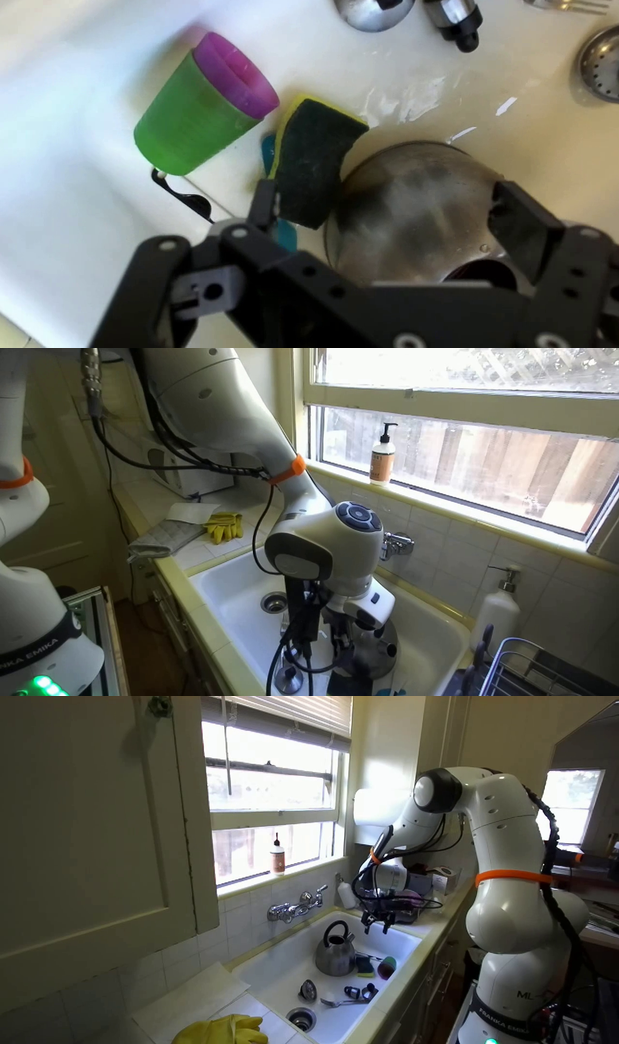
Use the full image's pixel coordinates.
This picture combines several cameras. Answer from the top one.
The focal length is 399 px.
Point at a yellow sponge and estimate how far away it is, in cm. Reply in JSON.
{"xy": [312, 158], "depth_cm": 35.9}
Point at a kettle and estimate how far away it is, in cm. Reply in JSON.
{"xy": [419, 202], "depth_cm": 33.5}
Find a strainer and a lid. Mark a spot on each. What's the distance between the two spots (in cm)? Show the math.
Strainer: pixel (617, 62), depth ≈ 38.0 cm
Lid: pixel (375, 1), depth ≈ 32.7 cm
Gap in the image plane ≈ 24.2 cm
Depth gap = 38.0 - 32.7 = 5.3 cm
Total distance = sqrt(gap in the image plane^2 + depth gap^2) = sqrt(24.2^2 + 5.3^2) = 24.8 cm
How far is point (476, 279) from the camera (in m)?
0.315
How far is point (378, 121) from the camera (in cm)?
38.4
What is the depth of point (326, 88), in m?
0.364
